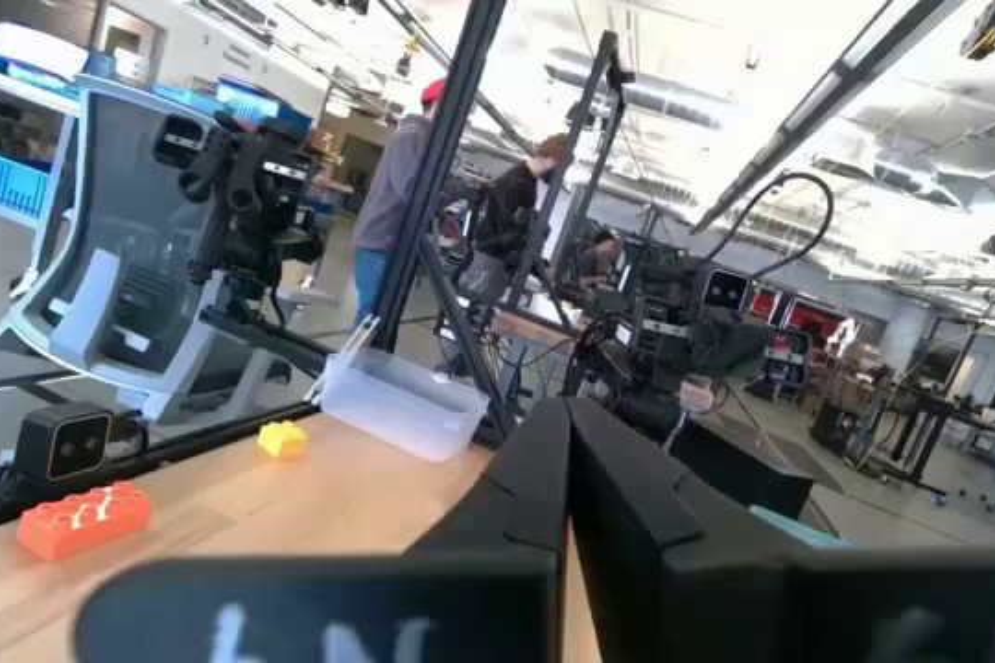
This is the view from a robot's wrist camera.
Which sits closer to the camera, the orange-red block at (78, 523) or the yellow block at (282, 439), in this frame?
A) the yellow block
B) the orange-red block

B) the orange-red block

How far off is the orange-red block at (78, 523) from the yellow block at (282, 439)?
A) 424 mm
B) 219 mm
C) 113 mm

B) 219 mm

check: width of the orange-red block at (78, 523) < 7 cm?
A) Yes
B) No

A) Yes

